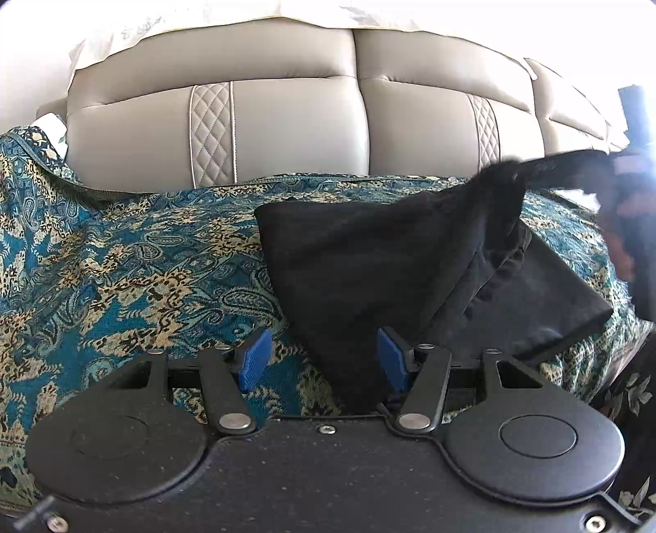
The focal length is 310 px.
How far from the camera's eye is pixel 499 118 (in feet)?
2.246

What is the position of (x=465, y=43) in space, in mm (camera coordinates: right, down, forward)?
(388, -597, 628)

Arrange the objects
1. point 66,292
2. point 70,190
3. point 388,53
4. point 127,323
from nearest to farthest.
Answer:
point 127,323
point 66,292
point 70,190
point 388,53

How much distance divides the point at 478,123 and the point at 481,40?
298 mm

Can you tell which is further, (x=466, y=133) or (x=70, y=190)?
(x=466, y=133)

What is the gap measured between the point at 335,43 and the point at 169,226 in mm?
542

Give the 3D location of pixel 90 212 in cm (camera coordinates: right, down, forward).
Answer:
(-45.9, -8.9, 46.2)

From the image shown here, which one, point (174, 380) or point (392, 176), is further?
point (392, 176)

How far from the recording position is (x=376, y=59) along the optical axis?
2.016 ft

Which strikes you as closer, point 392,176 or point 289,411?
point 289,411

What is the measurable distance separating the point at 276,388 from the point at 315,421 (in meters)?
0.139

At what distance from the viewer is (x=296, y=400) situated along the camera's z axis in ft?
0.599

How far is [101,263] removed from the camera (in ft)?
0.992

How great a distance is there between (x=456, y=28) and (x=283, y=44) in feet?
1.636

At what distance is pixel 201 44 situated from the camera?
0.484m

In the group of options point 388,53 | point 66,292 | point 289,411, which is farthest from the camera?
point 388,53

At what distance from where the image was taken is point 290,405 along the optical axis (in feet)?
0.590

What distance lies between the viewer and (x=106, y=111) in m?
0.467

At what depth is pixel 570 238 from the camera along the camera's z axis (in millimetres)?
387

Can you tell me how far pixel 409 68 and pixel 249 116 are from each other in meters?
0.414

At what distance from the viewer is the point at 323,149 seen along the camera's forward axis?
596mm

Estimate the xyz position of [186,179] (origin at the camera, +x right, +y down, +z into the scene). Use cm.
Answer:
(-26.7, -15.1, 52.8)

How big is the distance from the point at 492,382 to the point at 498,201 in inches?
7.22
